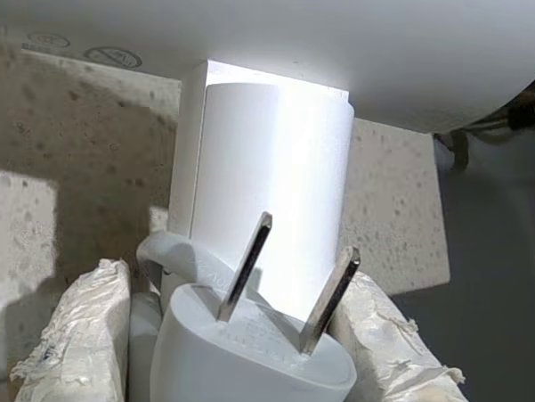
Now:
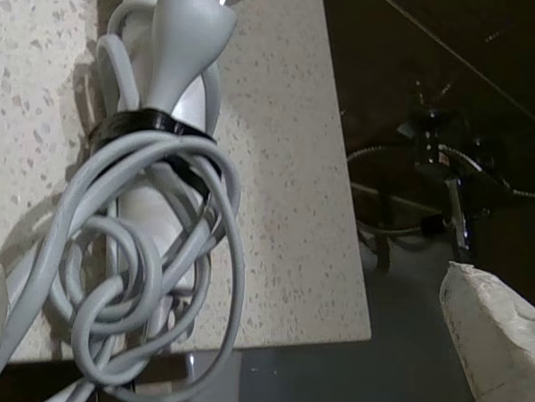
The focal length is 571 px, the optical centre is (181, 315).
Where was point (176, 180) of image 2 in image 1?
moved
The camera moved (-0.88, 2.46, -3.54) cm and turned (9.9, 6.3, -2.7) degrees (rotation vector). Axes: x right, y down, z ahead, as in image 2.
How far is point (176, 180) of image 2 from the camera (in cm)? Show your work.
Match in image 1: it moved, so can't triangulate
Depth: about 20.3 cm
